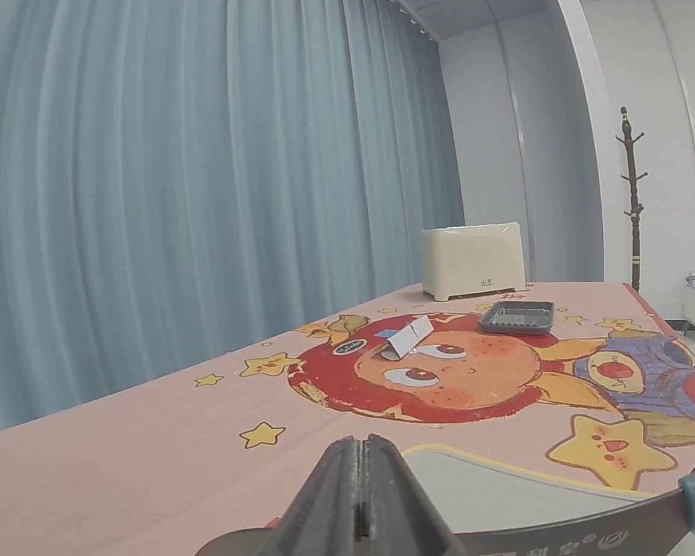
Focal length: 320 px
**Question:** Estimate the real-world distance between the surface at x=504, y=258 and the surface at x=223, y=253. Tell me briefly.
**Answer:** About 84.6 cm apart.

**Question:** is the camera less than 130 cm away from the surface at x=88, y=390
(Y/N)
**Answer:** Y

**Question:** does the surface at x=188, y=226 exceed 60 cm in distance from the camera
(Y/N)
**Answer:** Y

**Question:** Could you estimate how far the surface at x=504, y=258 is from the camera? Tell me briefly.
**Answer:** Approximately 66.0 cm.

